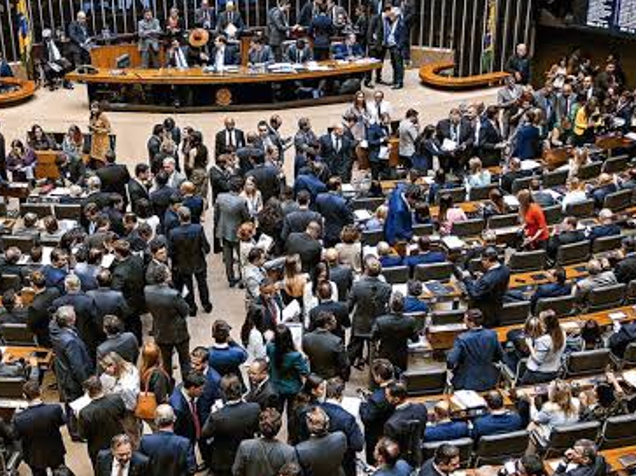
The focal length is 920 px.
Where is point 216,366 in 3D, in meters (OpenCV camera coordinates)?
(-0.81, 1.02, 7.22)

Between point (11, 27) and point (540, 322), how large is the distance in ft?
47.7

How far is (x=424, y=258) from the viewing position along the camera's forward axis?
9.96 meters

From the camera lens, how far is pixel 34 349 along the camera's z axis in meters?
8.57

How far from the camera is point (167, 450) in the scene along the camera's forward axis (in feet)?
20.9

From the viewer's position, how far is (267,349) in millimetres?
7685

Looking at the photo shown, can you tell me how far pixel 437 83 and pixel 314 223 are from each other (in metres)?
9.09

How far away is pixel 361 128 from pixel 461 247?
131 inches

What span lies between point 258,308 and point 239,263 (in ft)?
9.86

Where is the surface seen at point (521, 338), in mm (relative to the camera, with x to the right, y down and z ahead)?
(1855, 927, 8651)

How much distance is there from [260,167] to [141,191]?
4.89 feet

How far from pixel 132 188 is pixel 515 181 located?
16.0 feet

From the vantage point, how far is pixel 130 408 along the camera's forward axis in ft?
23.3

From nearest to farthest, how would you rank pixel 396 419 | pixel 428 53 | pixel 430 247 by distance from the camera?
pixel 396 419 → pixel 430 247 → pixel 428 53

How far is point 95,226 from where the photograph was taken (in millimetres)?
9734

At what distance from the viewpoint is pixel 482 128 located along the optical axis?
1308 cm

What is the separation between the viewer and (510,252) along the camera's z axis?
10565 millimetres

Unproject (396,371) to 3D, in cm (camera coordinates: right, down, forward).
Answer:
(70, 120, 829)

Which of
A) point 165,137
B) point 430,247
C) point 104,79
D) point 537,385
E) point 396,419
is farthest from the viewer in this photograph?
point 104,79

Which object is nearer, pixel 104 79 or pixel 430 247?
pixel 430 247

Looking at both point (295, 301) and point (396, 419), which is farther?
point (295, 301)

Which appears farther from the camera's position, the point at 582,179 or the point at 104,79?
the point at 104,79
